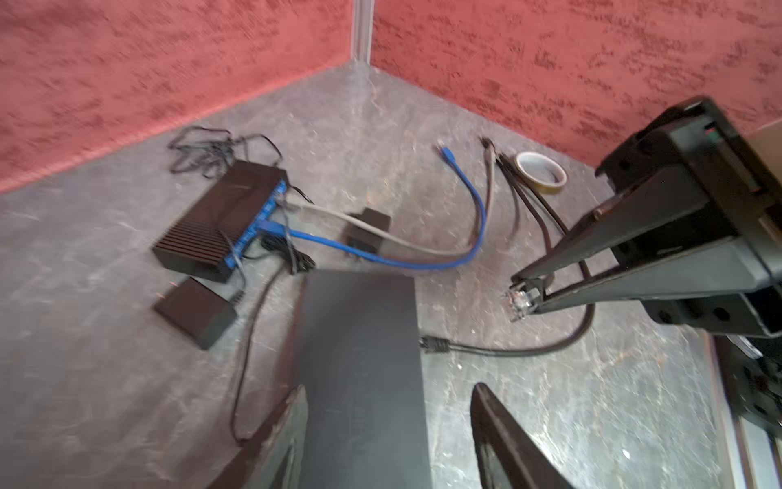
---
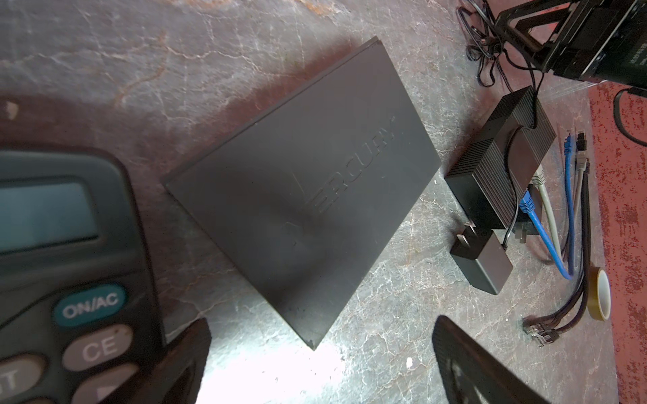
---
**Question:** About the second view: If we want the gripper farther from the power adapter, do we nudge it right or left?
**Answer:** Left

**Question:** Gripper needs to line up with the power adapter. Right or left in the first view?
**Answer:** Left

